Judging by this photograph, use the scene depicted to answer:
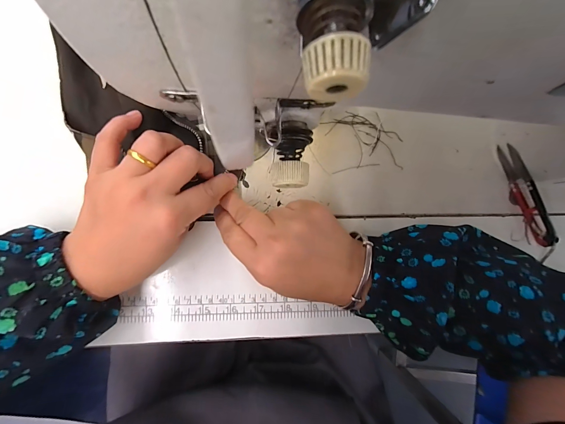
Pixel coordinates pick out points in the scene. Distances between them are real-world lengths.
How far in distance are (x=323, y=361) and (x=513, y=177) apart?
0.327 metres

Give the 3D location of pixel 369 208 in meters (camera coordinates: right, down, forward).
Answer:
(0.086, -0.004, 0.281)

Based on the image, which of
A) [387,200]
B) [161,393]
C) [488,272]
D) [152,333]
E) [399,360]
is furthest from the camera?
[399,360]

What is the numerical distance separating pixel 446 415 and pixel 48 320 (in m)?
0.842

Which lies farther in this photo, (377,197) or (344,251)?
(377,197)

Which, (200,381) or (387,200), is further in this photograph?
(200,381)

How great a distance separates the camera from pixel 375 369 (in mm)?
480

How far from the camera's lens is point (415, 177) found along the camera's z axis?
286mm

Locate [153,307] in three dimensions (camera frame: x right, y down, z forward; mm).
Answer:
(-120, 88, 259)

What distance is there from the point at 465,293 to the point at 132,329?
0.929ft

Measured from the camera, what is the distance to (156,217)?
19.0 cm

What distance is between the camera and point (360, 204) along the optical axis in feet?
0.919

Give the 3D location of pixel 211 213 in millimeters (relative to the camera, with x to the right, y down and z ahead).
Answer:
(-68, 1, 265)

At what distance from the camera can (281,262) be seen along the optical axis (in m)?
0.202

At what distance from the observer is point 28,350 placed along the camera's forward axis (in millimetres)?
192

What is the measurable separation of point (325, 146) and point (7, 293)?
0.268 meters

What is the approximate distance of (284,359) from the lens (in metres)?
0.425

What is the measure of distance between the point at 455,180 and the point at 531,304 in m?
0.125

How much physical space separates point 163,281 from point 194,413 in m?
0.147

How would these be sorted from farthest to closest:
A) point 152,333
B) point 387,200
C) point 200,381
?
point 200,381, point 387,200, point 152,333

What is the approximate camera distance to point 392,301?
219mm

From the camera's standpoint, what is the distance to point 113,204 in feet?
0.626

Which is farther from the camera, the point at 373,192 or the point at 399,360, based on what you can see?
the point at 399,360
